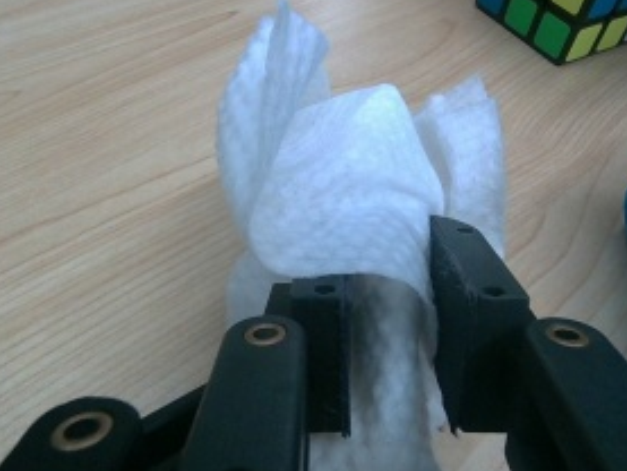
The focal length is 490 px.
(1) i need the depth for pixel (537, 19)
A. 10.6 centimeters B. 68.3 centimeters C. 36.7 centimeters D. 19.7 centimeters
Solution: D.
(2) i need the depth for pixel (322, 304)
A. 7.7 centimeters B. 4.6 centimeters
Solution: A.
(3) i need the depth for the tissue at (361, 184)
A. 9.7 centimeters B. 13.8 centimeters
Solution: A.
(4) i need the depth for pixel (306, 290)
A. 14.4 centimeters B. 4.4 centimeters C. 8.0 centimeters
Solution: C.
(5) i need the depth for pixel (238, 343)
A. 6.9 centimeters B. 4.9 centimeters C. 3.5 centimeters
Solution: A.
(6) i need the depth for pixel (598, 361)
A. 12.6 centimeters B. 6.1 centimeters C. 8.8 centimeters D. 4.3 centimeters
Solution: B.
